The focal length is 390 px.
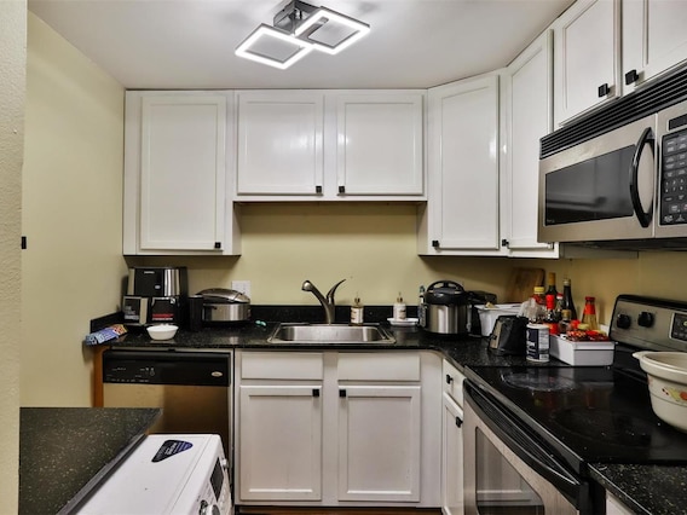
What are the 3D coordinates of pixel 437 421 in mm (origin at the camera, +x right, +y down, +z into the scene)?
(464, 816, 1953)

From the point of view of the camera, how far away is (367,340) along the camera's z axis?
7.87 ft

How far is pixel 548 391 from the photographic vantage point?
1283 mm

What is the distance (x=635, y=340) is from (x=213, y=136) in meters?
2.24

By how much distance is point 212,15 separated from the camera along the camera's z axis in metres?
1.55

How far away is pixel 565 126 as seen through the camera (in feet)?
4.75

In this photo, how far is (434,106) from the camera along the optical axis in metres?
2.26

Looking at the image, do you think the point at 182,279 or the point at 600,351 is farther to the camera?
the point at 182,279

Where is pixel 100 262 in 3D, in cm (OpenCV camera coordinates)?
(-131, 3, 205)

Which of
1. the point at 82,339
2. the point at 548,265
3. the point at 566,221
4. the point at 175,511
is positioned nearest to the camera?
the point at 175,511

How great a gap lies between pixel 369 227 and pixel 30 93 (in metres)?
1.84

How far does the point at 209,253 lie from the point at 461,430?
1.64 meters

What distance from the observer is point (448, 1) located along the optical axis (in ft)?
4.97

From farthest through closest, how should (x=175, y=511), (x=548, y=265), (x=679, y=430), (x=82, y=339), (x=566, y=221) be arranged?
1. (x=548, y=265)
2. (x=82, y=339)
3. (x=566, y=221)
4. (x=679, y=430)
5. (x=175, y=511)

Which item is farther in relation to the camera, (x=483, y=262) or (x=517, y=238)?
(x=483, y=262)

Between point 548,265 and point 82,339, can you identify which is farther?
point 548,265

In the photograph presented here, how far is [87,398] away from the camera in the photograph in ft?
6.26

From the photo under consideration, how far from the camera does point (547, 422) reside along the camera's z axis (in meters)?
1.04

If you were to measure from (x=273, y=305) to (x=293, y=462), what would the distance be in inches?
37.4

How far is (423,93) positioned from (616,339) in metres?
1.59

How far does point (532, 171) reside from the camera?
179cm

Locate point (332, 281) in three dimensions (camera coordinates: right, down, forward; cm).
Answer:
(-8, 16, 256)

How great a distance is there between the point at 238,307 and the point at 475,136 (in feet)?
5.43
